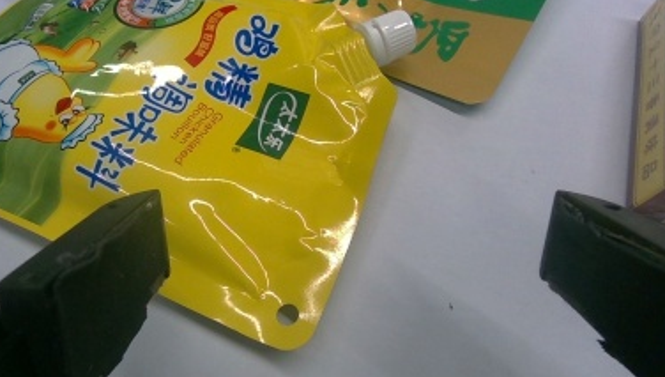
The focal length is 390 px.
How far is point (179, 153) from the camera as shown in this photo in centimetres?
14.0

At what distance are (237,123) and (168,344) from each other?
83 mm

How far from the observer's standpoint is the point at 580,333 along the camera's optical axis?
0.427 ft

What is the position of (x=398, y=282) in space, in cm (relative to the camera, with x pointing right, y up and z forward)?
(2.3, -3.3, 13.8)

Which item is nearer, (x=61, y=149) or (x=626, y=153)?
(x=61, y=149)

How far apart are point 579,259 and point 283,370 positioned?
0.09 m

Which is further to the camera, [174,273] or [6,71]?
[6,71]

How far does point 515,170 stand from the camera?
159 millimetres

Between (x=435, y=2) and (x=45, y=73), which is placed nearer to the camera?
(x=45, y=73)

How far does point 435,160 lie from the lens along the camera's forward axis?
162 mm

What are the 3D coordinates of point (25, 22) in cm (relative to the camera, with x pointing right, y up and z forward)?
(-14.6, 7.9, 17.4)

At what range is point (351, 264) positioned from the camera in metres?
0.14

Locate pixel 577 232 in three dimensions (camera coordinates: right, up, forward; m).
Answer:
(0.049, -0.009, 0.078)

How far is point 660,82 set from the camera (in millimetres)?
160

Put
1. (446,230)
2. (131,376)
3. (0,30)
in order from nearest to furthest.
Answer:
1. (131,376)
2. (446,230)
3. (0,30)

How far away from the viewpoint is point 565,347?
0.421ft

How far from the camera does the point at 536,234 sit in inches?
5.76

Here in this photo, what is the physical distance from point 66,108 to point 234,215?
83 mm

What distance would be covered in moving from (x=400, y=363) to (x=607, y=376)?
2.54 inches

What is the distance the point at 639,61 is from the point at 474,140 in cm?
9.5

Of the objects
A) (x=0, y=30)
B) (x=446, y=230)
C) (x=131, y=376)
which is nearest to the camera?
(x=131, y=376)

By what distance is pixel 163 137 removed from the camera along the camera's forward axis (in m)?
0.14

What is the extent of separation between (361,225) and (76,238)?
100mm
